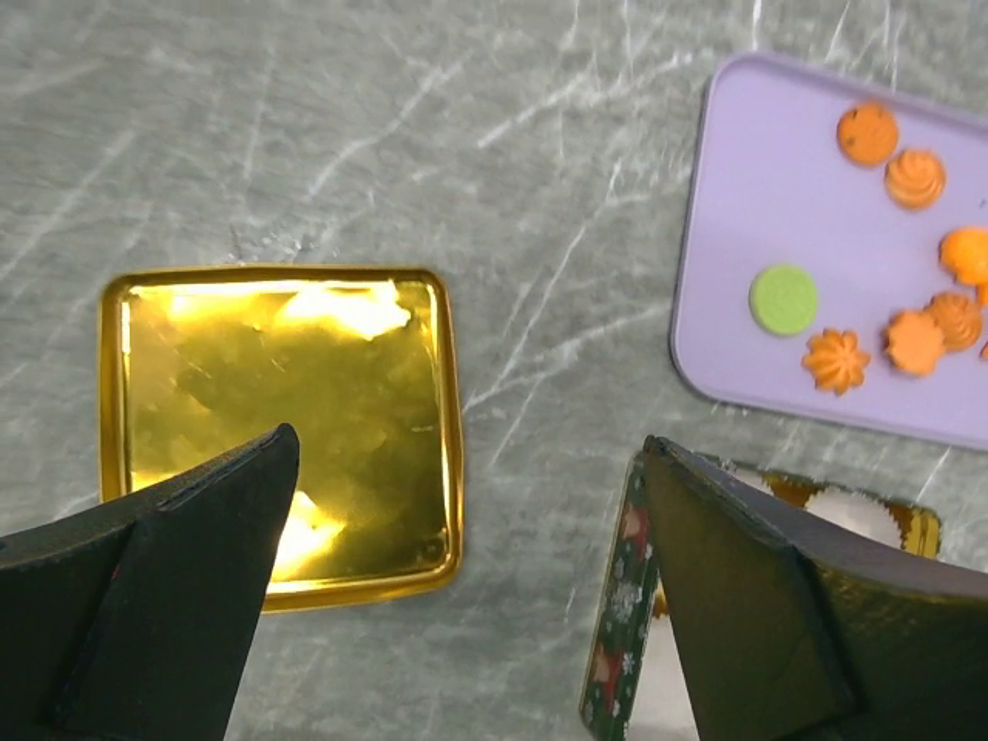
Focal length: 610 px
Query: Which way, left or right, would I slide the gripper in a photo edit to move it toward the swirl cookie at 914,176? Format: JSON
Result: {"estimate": "right"}
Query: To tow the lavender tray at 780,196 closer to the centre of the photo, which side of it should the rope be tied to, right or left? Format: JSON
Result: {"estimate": "left"}
